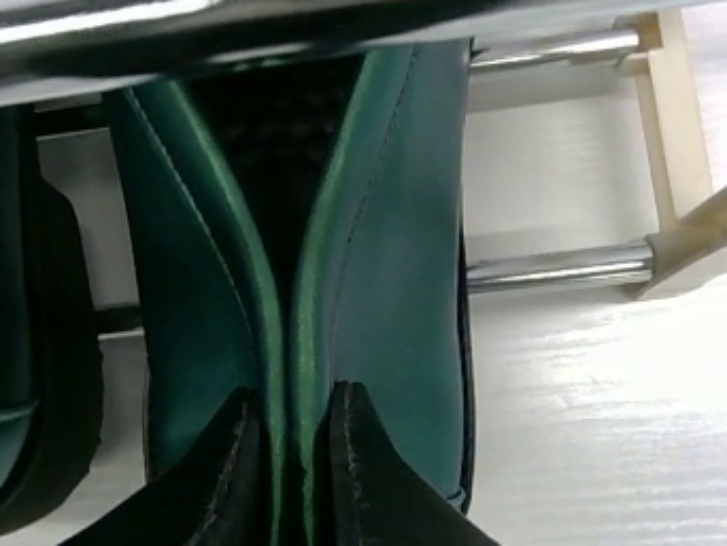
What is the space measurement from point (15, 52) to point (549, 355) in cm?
19.7

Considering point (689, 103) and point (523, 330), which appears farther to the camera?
point (523, 330)

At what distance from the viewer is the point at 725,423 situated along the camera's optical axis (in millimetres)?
230

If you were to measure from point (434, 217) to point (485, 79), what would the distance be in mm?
106

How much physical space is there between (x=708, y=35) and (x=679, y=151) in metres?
0.06

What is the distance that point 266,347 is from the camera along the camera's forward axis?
12.4 cm

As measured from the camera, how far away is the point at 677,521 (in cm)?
22.7

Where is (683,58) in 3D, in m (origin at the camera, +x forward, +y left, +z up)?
(0.214, -0.080, 0.054)

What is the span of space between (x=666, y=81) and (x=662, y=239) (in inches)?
1.58

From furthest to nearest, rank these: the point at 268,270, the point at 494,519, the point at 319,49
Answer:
1. the point at 494,519
2. the point at 268,270
3. the point at 319,49

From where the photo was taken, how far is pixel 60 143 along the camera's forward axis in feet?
0.82

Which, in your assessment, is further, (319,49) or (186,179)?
(186,179)

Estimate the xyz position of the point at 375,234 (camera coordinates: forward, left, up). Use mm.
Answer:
(141, -2, 6)

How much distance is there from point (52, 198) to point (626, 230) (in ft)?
0.51

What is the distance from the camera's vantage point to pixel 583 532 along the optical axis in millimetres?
228

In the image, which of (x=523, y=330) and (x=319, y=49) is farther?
(x=523, y=330)

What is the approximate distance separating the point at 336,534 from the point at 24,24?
0.06 metres

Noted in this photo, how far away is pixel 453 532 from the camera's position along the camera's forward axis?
0.08 m

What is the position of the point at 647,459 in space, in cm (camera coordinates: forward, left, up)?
(23.0, -7.7, -5.1)

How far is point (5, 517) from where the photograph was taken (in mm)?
186

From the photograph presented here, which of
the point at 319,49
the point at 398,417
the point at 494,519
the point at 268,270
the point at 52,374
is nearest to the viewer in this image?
the point at 319,49

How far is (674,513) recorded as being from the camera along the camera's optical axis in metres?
0.23

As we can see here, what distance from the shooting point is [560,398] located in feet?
0.77
